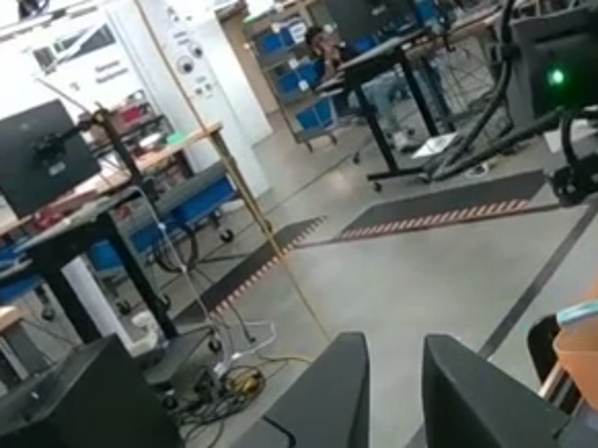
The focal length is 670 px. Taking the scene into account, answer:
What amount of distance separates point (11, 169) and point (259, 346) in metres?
1.424

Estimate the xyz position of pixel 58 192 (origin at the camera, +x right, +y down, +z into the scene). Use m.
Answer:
(-1.122, -0.147, 3.187)

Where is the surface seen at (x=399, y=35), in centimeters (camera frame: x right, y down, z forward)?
(70.1, -129.7, 460.8)

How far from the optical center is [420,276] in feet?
10.630

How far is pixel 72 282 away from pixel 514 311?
7.078ft

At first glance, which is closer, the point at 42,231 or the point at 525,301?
the point at 525,301

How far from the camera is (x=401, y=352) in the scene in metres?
2.651

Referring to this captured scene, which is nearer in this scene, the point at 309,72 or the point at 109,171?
the point at 109,171

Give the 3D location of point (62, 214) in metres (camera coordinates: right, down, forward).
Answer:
(-1.188, -0.044, 3.428)

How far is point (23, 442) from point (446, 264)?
1990mm

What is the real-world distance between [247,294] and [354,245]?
2.438 ft

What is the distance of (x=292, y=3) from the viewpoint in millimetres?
5962

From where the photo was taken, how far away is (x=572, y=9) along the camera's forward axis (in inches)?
16.56

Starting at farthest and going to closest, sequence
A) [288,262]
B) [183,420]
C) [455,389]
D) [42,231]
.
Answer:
[288,262] → [42,231] → [183,420] → [455,389]

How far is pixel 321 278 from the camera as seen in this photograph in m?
3.854

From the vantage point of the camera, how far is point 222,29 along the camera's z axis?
6.093m

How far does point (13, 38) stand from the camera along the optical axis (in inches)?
202.93

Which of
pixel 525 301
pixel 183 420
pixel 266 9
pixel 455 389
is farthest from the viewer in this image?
pixel 266 9

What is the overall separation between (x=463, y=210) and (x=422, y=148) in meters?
1.224

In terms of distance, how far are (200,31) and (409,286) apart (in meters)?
3.651

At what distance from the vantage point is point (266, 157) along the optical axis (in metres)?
6.164

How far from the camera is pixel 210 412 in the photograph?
9.648 ft

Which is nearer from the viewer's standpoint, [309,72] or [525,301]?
[525,301]
